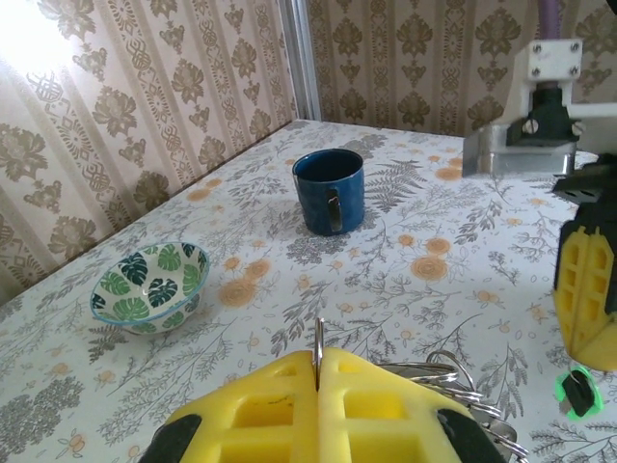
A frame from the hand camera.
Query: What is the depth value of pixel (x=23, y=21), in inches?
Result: 17.4 in.
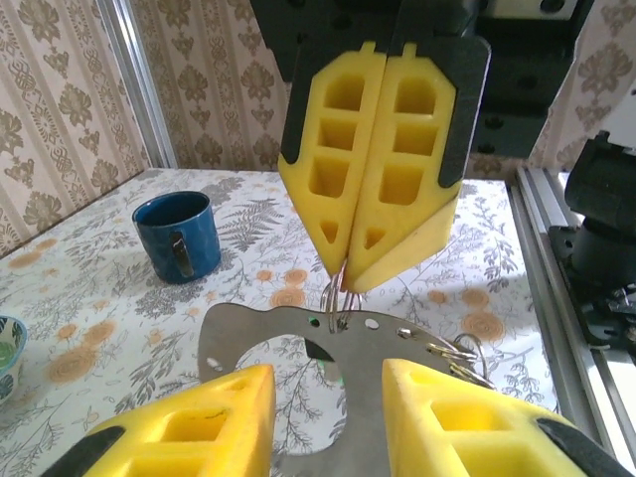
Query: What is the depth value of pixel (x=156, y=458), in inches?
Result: 2.4 in.
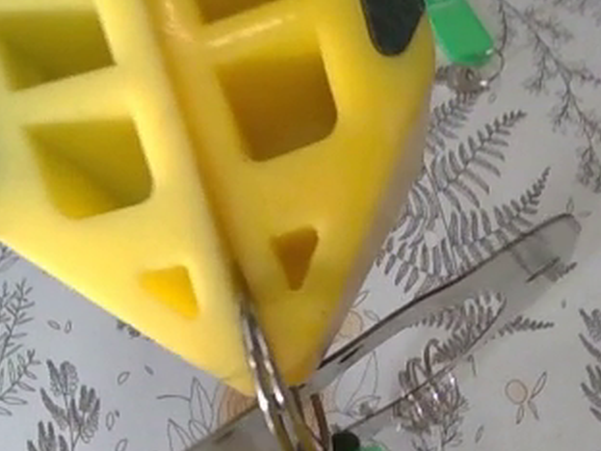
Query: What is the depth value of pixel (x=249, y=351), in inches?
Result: 3.0 in.
